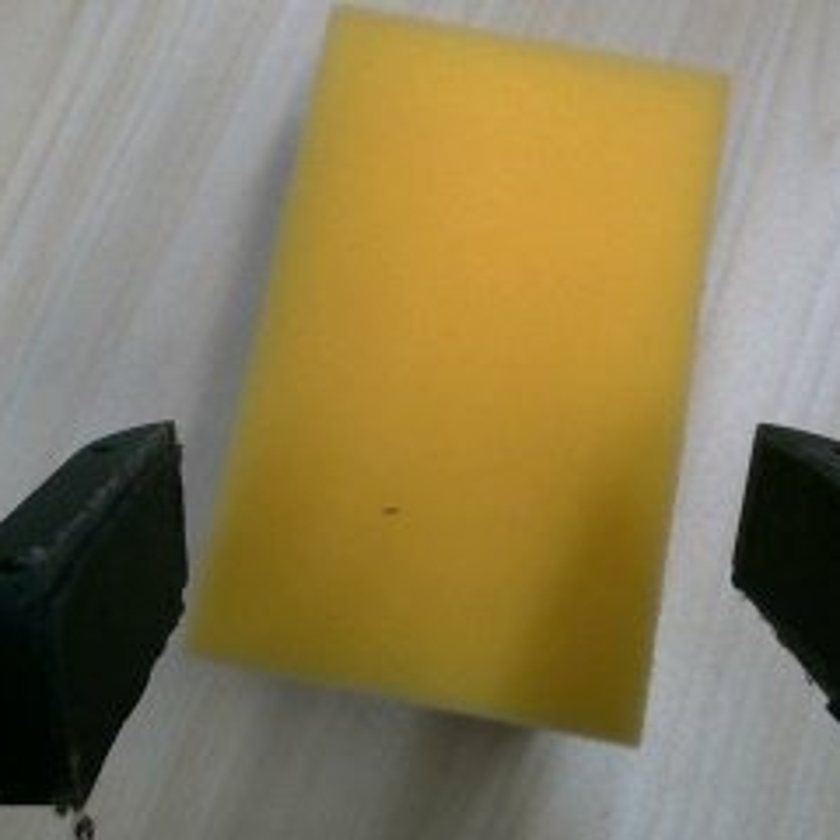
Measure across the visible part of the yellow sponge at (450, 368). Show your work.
True span ≈ 6.7 cm
Edges: (260, 334), (684, 411)
Span in pixels = √((684 − 260)² + (411 − 334)²) = 431 px
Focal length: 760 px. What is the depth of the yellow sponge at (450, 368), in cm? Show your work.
Distance from the camera = focal length × true span / span in pixels = 760 × 6.7 / 431 = 11.8 cm
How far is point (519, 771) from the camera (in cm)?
14.4
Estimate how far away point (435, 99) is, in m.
0.12
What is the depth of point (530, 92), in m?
0.12
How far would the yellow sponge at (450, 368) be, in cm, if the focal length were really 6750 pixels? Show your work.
Distance from the camera = focal length × true span / span in pixels = 6750 × 6.7 / 431 = 104.9 cm
